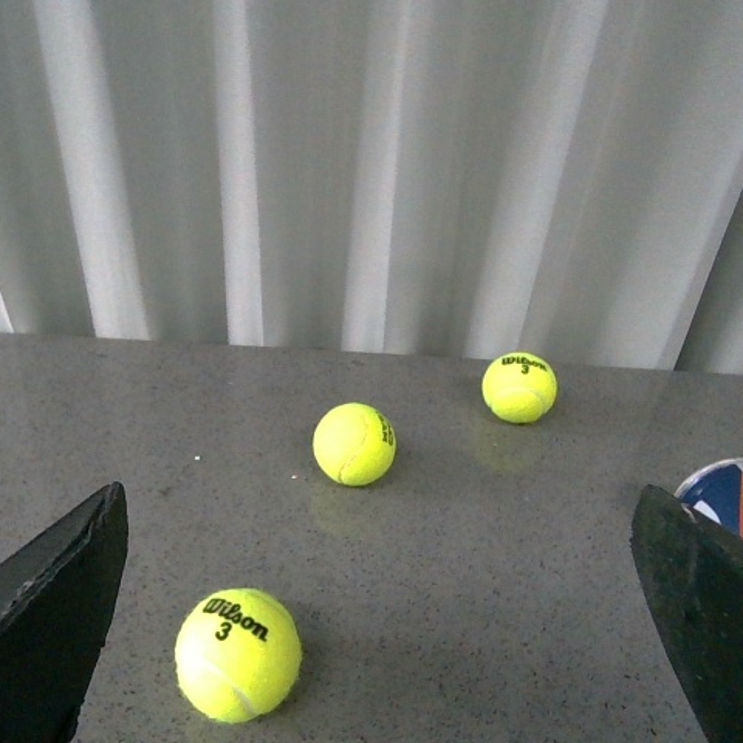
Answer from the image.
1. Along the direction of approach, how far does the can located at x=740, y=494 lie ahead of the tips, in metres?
Looks like 0.203 metres.
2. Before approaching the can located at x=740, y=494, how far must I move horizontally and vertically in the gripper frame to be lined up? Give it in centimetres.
It's 24.2 centimetres right and 17.1 centimetres down in the gripper's frame.
